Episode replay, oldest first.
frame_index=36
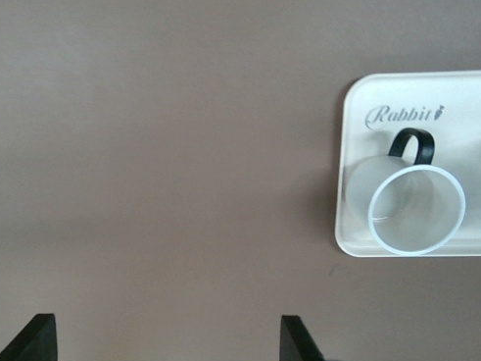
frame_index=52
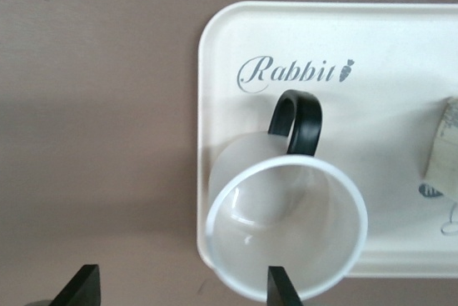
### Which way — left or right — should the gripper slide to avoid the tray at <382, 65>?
left

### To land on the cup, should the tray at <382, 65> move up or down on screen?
down

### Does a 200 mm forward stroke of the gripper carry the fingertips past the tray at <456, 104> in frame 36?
nope

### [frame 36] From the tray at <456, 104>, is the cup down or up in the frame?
down

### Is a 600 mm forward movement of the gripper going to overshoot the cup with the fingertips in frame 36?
yep

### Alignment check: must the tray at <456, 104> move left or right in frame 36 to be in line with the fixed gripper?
left

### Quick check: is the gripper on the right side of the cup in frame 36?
nope

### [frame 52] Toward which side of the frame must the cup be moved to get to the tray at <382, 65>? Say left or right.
right

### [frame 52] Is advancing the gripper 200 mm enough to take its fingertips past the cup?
yep

